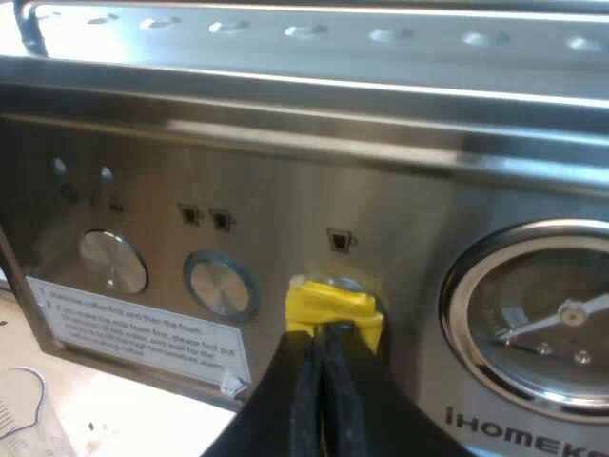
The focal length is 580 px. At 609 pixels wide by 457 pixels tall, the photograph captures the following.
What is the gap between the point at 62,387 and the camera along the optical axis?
0.48 m

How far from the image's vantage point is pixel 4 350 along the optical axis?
0.52 m

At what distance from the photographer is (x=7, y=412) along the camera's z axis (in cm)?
45.8

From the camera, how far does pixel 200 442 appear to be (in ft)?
1.24

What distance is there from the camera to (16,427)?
44.8 centimetres

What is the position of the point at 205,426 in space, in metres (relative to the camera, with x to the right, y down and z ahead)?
(-0.071, 0.124, 0.387)

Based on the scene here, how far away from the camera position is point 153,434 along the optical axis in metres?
0.40

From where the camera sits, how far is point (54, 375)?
48.7 cm

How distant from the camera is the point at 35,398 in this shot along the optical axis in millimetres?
468

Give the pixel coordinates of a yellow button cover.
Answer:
(333, 305)

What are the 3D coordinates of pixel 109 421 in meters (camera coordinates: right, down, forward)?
(-0.153, 0.138, 0.443)

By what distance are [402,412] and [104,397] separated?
16.95 inches
